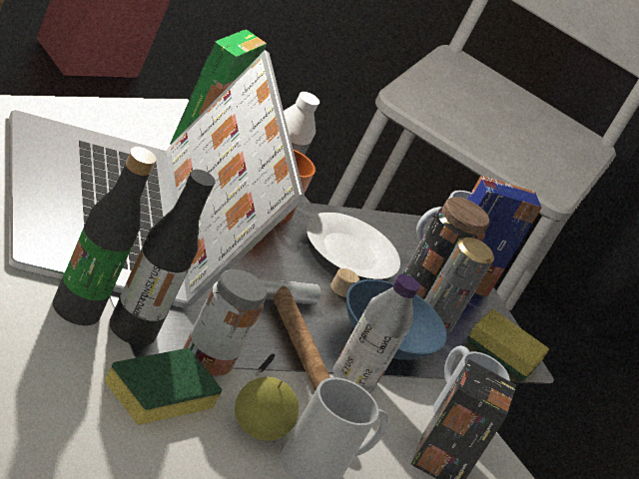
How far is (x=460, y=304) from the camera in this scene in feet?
7.08

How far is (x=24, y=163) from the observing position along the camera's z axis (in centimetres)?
207.7

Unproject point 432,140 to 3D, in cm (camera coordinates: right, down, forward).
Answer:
(21.7, -19.0, 307.2)

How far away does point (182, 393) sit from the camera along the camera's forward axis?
1.81 meters

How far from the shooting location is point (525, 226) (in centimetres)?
224.7

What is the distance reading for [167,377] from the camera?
1825mm

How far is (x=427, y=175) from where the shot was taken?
3.93 m

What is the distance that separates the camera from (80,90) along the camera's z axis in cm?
357.0

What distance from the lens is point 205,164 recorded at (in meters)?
2.13

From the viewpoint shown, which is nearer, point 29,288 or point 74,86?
point 29,288

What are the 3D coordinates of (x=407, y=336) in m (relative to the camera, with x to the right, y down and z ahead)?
(0.118, 0.130, 2.140)

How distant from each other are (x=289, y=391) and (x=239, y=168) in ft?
1.16

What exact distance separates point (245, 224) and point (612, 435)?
63.36 inches

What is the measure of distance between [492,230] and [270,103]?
383 millimetres

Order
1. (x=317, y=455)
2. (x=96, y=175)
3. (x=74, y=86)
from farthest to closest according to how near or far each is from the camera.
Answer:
(x=74, y=86), (x=96, y=175), (x=317, y=455)

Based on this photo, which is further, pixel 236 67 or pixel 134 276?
pixel 236 67

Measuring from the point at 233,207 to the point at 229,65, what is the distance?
27.3 cm

